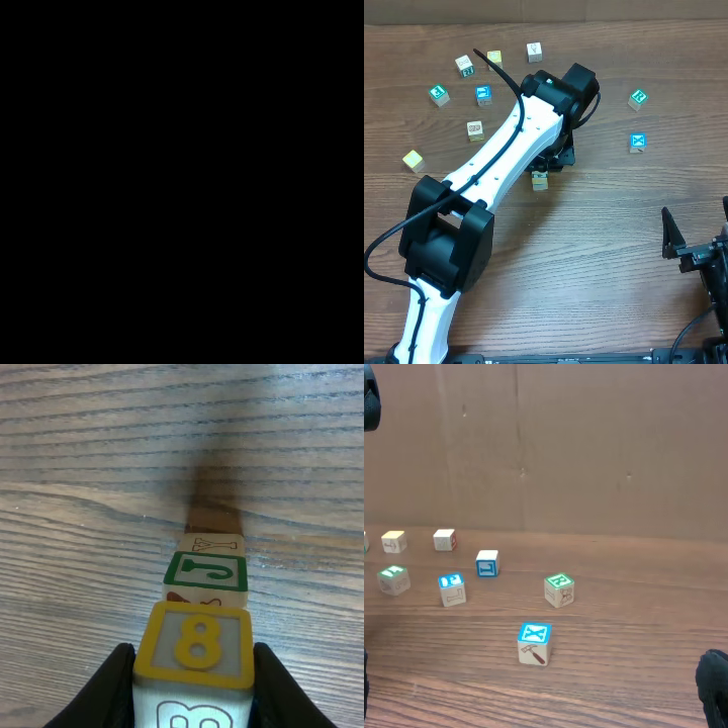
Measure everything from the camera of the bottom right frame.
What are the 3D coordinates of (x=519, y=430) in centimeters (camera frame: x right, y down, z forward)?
(-4.7, -20.2, 57.0)

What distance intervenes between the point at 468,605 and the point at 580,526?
28.4cm

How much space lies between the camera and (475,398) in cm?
56.0

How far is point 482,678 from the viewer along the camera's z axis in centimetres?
32.2

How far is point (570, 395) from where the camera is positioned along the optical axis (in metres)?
0.531

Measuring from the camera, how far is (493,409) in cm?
56.3

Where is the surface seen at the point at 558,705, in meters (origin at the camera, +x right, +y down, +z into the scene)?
(0.011, 0.142, 0.293)

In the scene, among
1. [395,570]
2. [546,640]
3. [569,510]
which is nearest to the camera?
[546,640]

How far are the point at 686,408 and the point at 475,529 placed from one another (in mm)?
433

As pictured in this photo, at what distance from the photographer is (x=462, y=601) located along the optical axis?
435 mm

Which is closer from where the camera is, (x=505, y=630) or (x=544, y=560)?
(x=505, y=630)

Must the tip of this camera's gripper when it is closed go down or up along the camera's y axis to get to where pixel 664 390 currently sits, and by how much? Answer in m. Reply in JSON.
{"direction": "up", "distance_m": 0.274}

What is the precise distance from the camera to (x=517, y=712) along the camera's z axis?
287mm

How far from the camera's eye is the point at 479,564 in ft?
1.600

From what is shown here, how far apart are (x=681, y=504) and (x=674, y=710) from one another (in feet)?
1.257

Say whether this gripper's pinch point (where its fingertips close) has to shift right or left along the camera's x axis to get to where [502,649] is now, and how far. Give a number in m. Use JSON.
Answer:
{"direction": "left", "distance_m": 0.046}

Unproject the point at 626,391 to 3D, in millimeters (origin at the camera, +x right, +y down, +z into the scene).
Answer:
(126, -243, 515)

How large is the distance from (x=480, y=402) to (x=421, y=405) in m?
0.115

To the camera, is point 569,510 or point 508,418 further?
point 569,510

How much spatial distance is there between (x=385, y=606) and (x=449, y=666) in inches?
6.12

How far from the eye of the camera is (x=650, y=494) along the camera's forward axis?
0.579 m

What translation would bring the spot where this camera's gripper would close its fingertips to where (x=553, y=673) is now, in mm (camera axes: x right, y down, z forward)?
(9, 92, 231)

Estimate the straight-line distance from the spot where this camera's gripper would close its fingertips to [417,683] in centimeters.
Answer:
27.3

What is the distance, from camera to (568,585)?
0.419 metres

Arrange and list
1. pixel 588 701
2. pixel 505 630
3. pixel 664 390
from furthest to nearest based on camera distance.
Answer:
pixel 664 390 → pixel 505 630 → pixel 588 701

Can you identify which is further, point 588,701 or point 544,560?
point 544,560

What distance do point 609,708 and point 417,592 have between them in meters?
0.303
